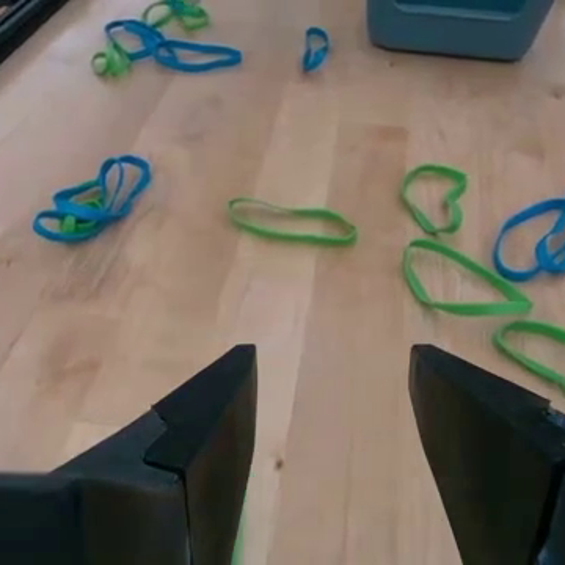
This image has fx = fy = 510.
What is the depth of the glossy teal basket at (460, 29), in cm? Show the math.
True span ≈ 13.3 cm
Opposite edges: (369, 30), (537, 30)
Span in the image = 537 - 369 = 168 px
Distance from the camera = focal length × true span / span in the image = 510 × 13.3 / 168 = 40.4 cm
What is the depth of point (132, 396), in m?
0.230
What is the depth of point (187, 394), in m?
0.080
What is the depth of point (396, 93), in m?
0.393
